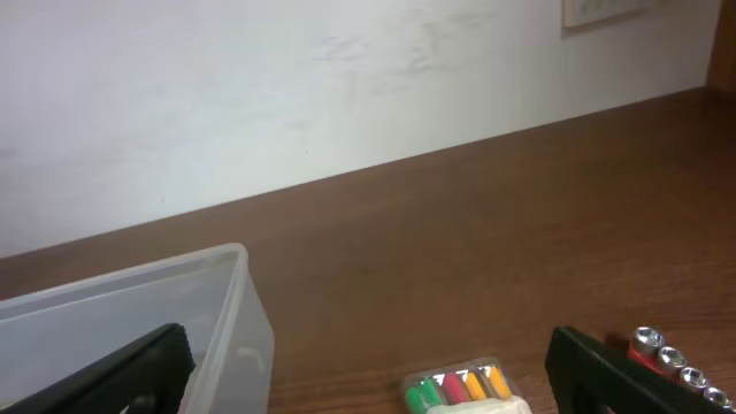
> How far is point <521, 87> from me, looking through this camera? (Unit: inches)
23.3 inches.
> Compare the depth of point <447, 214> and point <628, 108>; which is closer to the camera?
Point <447, 214>.
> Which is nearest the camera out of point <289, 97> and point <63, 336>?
Point <63, 336>.
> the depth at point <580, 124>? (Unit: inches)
23.3 inches.
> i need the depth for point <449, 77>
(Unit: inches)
22.6 inches.
